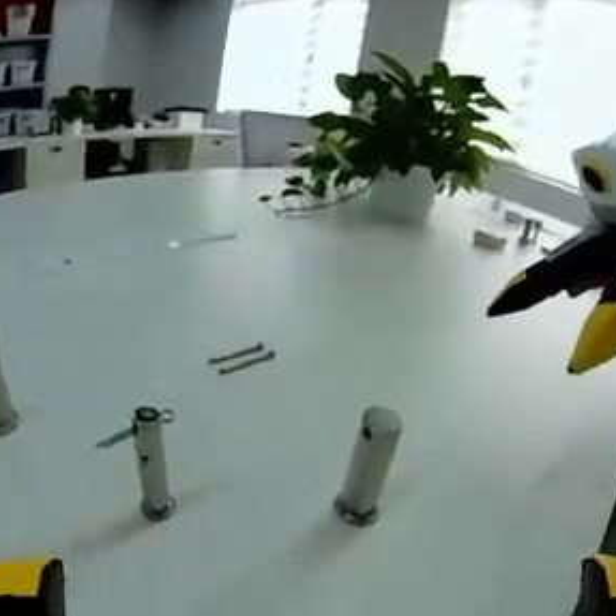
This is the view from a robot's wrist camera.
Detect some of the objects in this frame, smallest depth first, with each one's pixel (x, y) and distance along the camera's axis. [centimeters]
- metal cylindrical pin: [376, 443], 20.6 cm
- metal cylindrical pin: [157, 503], 21.1 cm
- green potted plant: [404, 138], 79.4 cm
- green potted plant: [74, 110], 253.6 cm
- white storage bin: [22, 71], 335.4 cm
- white storage bin: [28, 121], 367.7 cm

